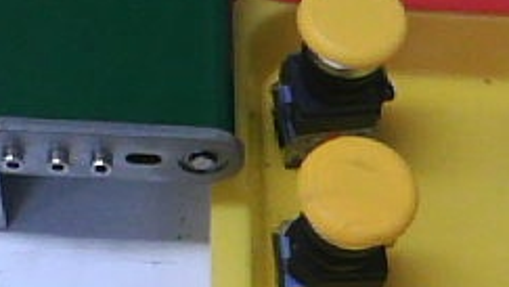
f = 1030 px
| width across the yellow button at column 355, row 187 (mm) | 36 |
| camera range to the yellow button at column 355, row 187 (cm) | 31.7 |
